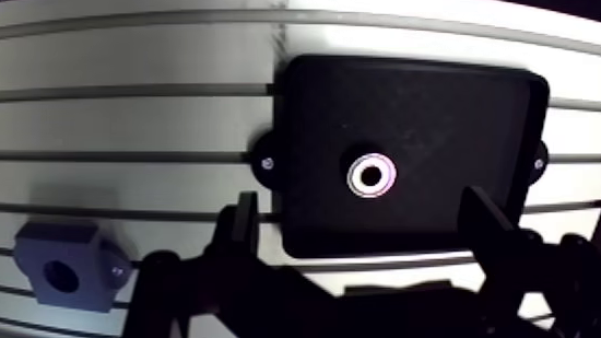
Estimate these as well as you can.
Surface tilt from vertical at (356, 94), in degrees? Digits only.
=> 89
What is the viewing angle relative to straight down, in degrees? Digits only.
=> 25
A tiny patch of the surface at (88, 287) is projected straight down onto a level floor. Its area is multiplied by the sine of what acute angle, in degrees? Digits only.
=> 89
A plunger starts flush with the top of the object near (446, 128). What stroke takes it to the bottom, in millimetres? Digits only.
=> 13
